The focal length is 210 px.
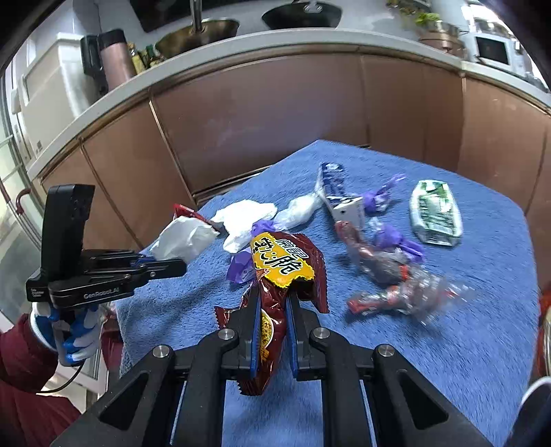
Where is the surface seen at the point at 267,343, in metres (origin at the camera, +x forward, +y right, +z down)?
(0.091, -0.002, 0.049)

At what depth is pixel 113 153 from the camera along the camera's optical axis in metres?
0.424

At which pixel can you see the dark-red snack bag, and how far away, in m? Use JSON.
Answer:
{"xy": [282, 263], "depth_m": 0.117}

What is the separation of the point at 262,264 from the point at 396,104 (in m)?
0.722

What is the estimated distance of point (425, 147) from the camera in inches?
24.29

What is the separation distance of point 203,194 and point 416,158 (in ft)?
2.591

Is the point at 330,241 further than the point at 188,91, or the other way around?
the point at 188,91

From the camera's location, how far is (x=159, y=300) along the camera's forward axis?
255 mm

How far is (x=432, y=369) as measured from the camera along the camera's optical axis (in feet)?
0.396

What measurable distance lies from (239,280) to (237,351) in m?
0.174

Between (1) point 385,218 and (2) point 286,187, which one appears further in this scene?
(2) point 286,187

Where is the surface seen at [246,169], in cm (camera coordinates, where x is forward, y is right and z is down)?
(56.6, -7.1, -19.6)

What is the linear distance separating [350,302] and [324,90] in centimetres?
54.2

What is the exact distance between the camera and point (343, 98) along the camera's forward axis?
1.564 ft

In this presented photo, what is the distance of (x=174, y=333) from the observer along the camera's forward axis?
21.4 centimetres

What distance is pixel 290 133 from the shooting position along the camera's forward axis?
524 mm

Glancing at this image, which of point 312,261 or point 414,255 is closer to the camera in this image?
point 312,261

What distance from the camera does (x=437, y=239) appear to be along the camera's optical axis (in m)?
0.213
